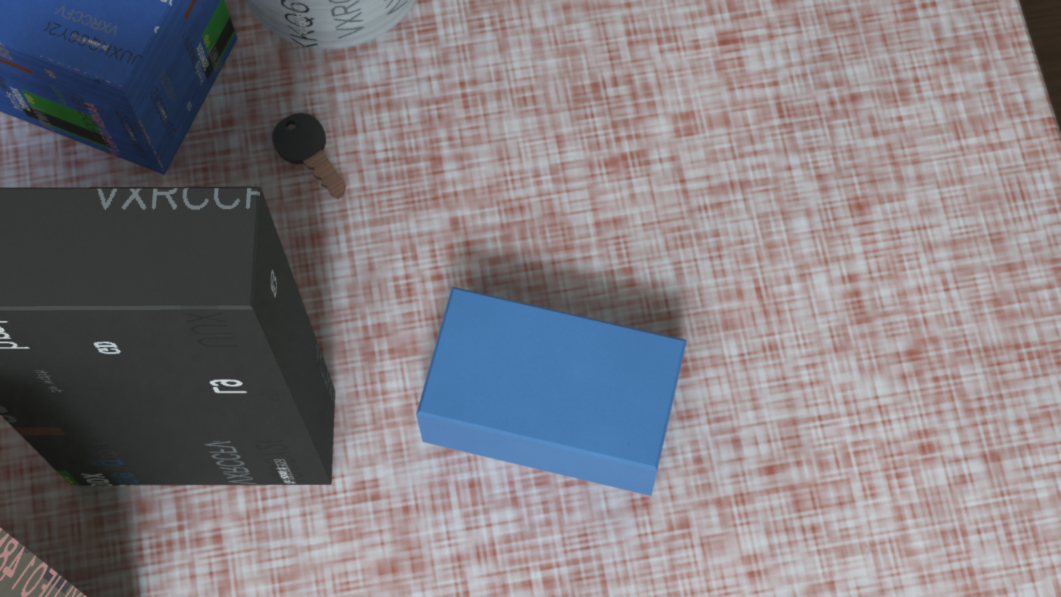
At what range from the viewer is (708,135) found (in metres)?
0.689

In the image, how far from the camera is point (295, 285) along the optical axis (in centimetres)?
54.7

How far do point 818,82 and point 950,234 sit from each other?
8.1 cm

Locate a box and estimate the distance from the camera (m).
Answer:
(159, 339), 0.490 m

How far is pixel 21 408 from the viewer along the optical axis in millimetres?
551

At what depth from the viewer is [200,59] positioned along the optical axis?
0.675m

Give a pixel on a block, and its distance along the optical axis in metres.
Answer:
[550,390], 0.613 metres

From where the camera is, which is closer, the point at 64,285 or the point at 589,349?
the point at 64,285

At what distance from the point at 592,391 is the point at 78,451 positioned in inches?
7.00

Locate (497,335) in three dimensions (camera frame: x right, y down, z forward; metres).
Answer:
(-0.012, 0.013, 0.620)

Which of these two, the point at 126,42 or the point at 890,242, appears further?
the point at 890,242

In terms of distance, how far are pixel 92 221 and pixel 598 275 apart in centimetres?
24.1

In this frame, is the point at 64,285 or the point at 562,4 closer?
the point at 64,285

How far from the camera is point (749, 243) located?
2.205 ft

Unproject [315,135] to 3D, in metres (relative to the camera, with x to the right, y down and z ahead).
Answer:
(-0.084, -0.064, 0.686)

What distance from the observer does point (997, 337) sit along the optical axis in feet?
2.158

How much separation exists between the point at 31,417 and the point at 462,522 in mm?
160

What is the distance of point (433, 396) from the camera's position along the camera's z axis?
612 millimetres

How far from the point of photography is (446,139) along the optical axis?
2.260 feet
